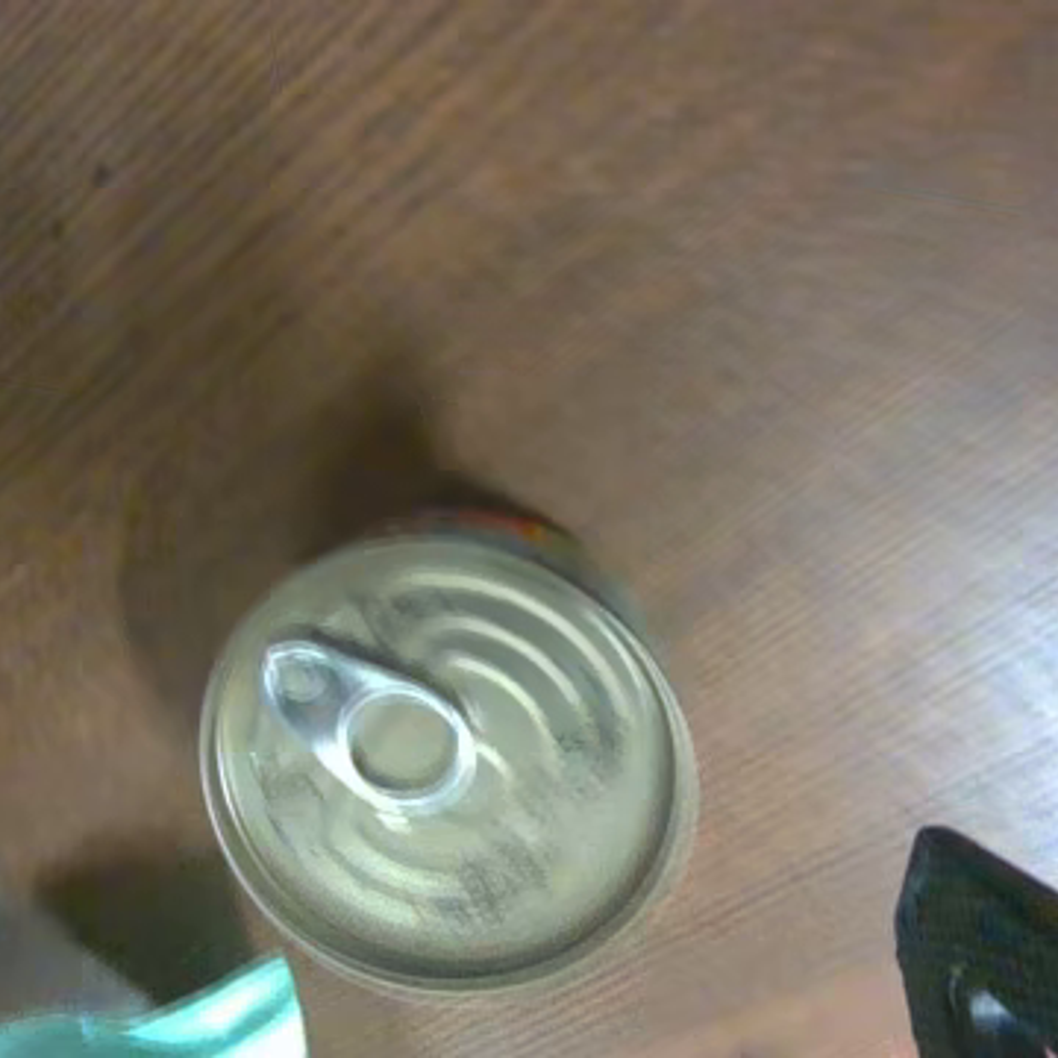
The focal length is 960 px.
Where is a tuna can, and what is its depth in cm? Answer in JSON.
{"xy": [454, 792], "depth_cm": 14.8}
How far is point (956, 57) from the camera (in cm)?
14.5
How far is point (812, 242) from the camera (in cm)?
15.3
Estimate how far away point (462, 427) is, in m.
0.167
